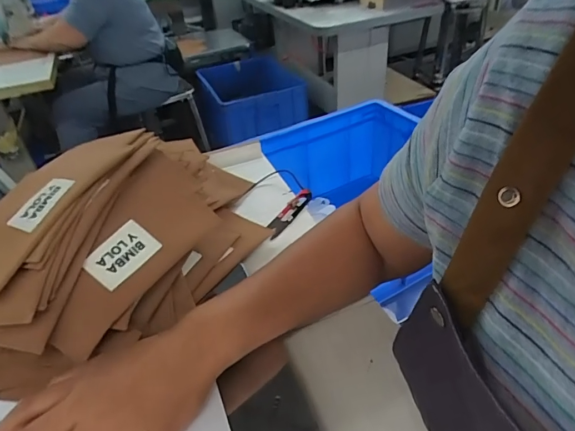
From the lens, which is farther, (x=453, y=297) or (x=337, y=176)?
(x=337, y=176)

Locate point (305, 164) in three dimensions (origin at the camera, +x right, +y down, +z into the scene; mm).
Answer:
(41, -116, 928)

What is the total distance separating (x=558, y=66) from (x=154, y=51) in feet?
6.374

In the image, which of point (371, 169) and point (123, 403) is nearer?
point (123, 403)

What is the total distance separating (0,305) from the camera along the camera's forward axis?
31.9 centimetres

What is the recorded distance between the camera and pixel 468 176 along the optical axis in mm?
247

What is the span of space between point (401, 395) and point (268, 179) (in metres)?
0.368

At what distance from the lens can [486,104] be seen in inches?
9.15

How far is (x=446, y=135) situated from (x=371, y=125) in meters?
0.712

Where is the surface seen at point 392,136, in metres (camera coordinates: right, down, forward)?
(0.250, -0.188, 0.982)

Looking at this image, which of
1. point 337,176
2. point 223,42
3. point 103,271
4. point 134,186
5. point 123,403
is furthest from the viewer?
point 223,42

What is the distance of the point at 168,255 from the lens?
1.241 feet

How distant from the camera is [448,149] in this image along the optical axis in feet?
0.847

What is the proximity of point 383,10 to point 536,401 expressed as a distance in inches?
77.62

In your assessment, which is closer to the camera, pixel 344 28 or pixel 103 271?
pixel 103 271

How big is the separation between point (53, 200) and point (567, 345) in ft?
1.279

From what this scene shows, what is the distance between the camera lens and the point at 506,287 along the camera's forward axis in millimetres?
221

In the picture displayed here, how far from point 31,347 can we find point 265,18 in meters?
2.679

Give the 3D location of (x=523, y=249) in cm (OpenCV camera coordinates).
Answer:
(12.5, 1.8, 21.8)

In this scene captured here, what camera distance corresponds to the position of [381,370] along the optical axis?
364 mm

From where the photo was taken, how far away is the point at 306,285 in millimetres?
383

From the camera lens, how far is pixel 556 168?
0.201 m

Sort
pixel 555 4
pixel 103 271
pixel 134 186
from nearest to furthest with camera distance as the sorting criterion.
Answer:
pixel 555 4 → pixel 103 271 → pixel 134 186
